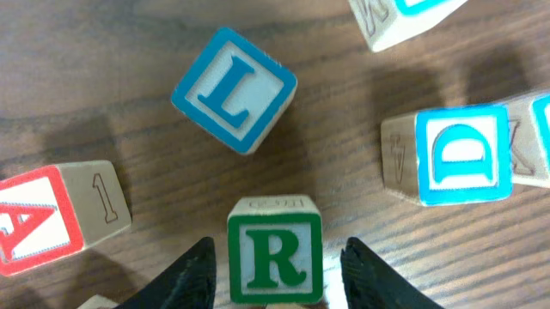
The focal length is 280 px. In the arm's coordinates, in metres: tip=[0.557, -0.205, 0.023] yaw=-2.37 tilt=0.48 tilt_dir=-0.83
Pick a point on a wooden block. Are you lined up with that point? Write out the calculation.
Wooden block: at (234, 93)
Where the gripper would land: (274, 253)
Offset right in the picture ~ -0.013 m
Offset up in the picture ~ 0.052 m
Picture right, in the arm's axes = (cos(yaw), sin(yaw)) = (cos(-2.37), sin(-2.37)) = (-0.717, -0.697)
Picture up, in the arm's axes = (-sin(yaw), cos(yaw)) = (0.697, -0.717)
Move = offset right * picture right + offset up * picture up = -0.013 * (-0.717, -0.697) + 0.052 * (0.697, -0.717) = (0.046, -0.028) m
Target = tip + move = (0.557, -0.205) + (0.046, -0.028) = (0.603, -0.233) m
Length of the move = sqrt(0.046**2 + (-0.028)**2) = 0.054 m
Lined up (within 0.02 m)? 0.054 >= 0.02, so no
